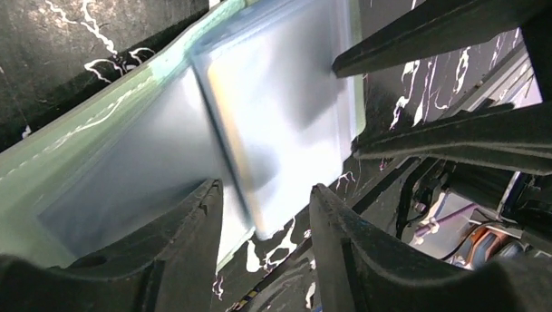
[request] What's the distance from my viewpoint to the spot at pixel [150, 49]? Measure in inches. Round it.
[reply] Approximately 4 inches
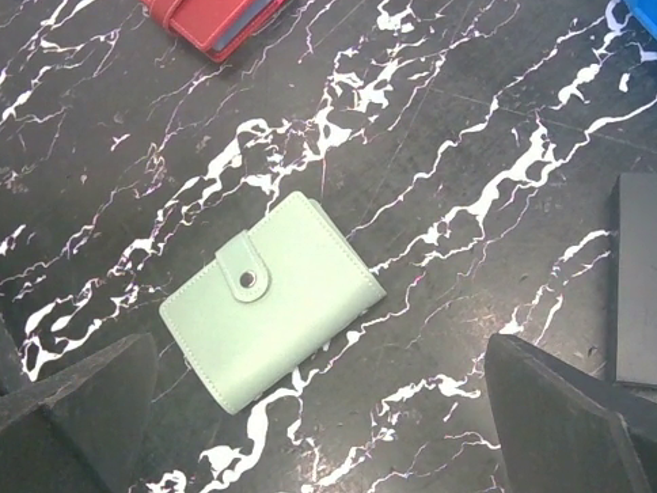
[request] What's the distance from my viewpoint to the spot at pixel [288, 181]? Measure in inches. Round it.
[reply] Approximately 14 inches
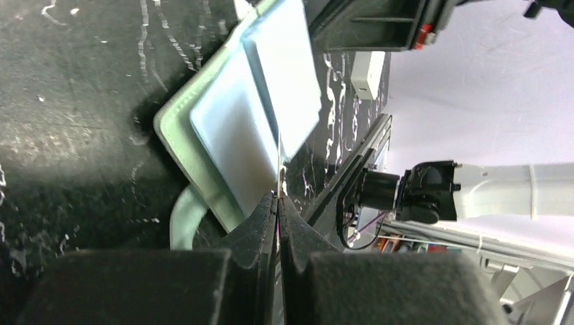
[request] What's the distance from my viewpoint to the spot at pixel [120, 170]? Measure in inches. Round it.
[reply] Approximately 4 inches
